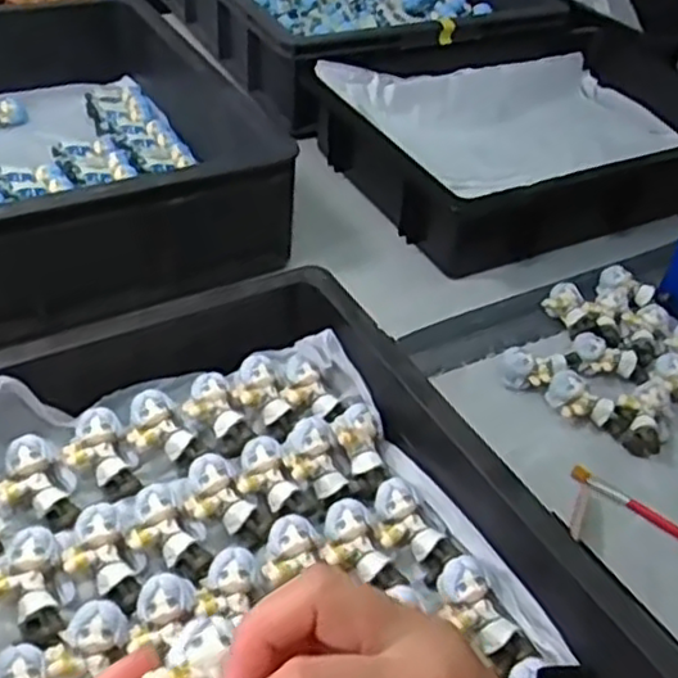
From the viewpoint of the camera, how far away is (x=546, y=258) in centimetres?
73.6

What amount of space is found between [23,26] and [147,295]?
0.361 metres

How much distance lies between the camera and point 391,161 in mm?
758

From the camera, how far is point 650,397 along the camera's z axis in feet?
1.949

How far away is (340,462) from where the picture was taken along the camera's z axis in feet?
1.721

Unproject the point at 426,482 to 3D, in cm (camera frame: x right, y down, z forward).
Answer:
(5.5, 8.9, 50.5)

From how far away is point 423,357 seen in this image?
667 millimetres

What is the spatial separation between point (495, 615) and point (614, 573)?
0.376 feet

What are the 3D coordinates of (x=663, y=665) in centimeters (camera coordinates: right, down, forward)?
(14.9, 15.0, 37.4)

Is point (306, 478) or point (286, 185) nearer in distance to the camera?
point (306, 478)

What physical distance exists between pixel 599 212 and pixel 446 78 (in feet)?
0.819

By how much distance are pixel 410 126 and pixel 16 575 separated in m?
0.631

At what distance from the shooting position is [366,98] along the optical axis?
85.6cm

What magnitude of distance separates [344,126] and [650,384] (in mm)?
396

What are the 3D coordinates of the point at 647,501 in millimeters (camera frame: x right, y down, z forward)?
(211, 111, 549)

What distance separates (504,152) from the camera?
2.772 feet

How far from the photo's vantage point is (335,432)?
52.4 cm

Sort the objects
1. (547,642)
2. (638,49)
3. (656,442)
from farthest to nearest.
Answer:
(638,49) → (656,442) → (547,642)

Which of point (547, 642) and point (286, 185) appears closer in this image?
point (547, 642)

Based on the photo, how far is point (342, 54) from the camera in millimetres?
847

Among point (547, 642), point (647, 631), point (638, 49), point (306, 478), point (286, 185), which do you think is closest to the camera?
point (647, 631)

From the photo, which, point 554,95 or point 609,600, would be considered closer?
point 609,600

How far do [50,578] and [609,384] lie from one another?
424 millimetres
